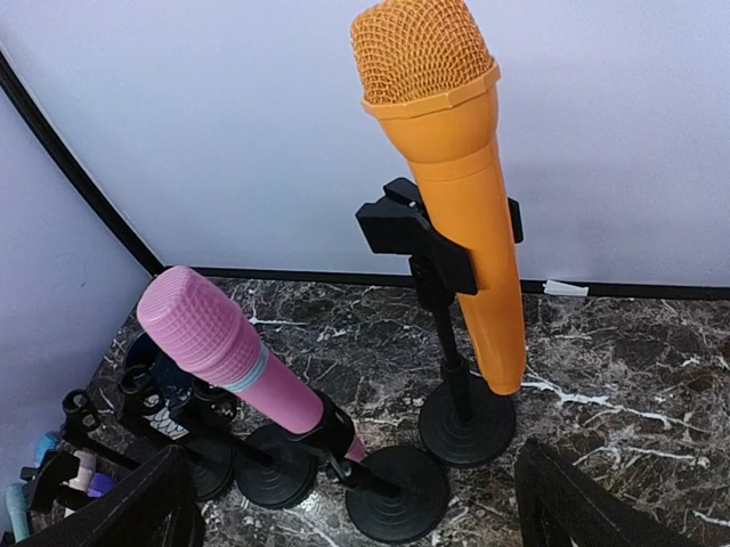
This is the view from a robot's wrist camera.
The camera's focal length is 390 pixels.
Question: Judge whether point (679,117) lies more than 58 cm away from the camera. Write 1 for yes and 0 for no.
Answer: 0

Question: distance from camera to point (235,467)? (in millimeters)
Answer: The camera is 437 mm from point (235,467).

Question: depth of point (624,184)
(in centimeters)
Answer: That's 34.6 cm.

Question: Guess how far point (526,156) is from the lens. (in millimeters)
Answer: Depth: 371 mm.

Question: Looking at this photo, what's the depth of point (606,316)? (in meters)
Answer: About 0.422 m from the camera.

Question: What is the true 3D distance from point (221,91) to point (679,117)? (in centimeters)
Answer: Roughly 50.9 cm.

